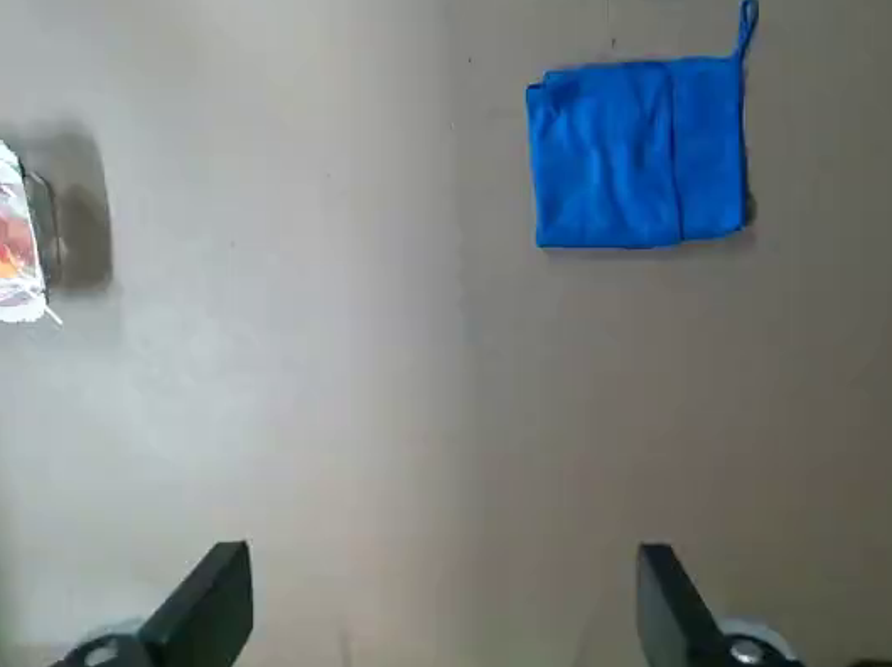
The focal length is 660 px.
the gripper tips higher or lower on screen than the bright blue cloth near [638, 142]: lower
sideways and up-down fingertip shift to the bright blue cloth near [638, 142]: 132 millimetres right / 156 millimetres up
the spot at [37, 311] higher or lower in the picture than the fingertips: higher
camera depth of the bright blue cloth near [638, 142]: 530 millimetres
